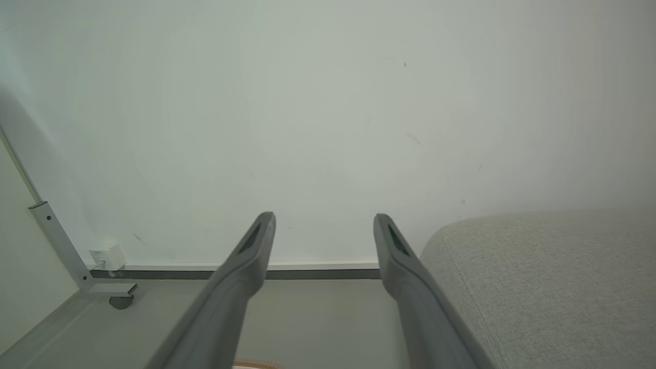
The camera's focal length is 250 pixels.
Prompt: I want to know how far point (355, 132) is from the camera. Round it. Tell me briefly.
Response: In camera coordinates, point (355, 132) has a depth of 0.62 meters.

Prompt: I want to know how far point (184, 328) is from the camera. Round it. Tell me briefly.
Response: In camera coordinates, point (184, 328) has a depth of 0.06 meters.

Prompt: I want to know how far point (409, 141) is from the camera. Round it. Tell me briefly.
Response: In camera coordinates, point (409, 141) has a depth of 0.61 meters.

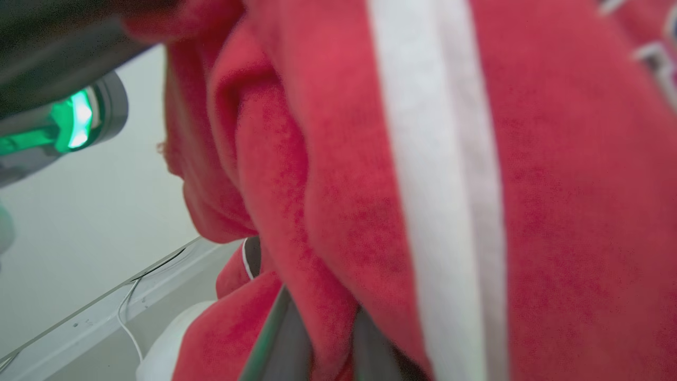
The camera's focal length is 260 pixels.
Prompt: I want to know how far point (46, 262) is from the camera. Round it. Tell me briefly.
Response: In camera coordinates, point (46, 262) has a depth of 0.45 meters.

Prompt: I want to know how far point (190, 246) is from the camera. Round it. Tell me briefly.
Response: In camera coordinates, point (190, 246) has a depth of 0.71 meters.

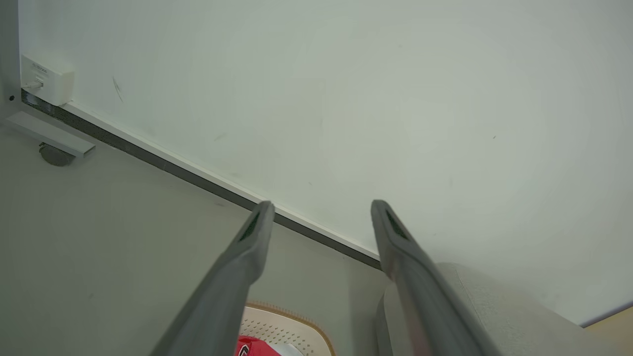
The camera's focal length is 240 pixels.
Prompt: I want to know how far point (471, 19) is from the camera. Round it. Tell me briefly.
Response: In camera coordinates, point (471, 19) has a depth of 0.50 meters.

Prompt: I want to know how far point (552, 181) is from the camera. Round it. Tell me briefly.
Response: In camera coordinates, point (552, 181) has a depth of 0.72 meters.

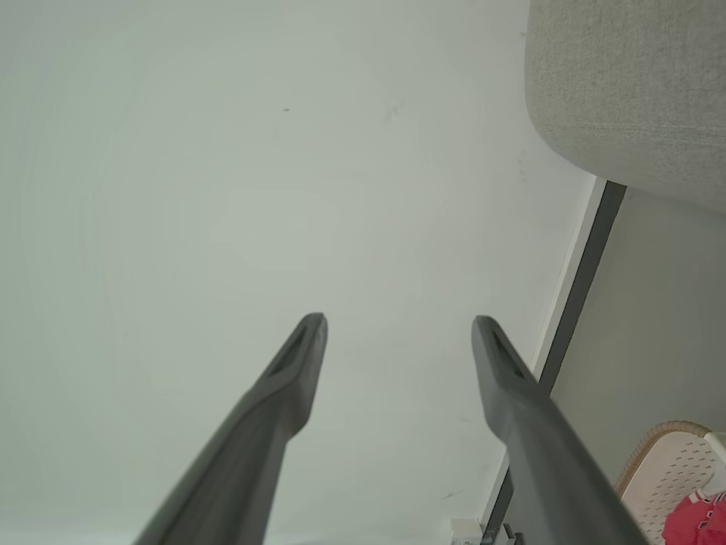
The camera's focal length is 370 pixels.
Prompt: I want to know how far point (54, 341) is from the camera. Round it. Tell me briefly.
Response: In camera coordinates, point (54, 341) has a depth of 0.74 meters.

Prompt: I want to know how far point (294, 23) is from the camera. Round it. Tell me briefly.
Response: In camera coordinates, point (294, 23) has a depth of 0.56 meters.

